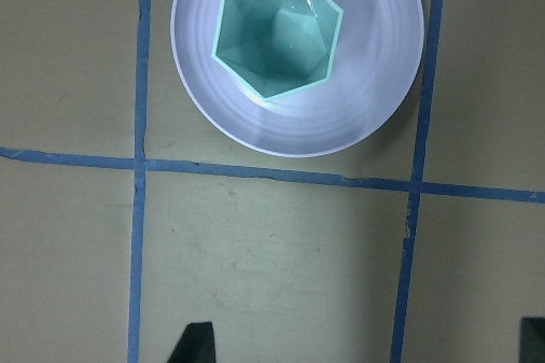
1. Gripper needs to face the smooth cup at (278, 37). What's the shift across and up/down in meters?
It needs 0.053 meters left and 0.123 meters up.
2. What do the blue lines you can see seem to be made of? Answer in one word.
Tape
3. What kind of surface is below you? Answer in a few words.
A flat beige surface
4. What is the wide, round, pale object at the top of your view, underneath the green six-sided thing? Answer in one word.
Plate
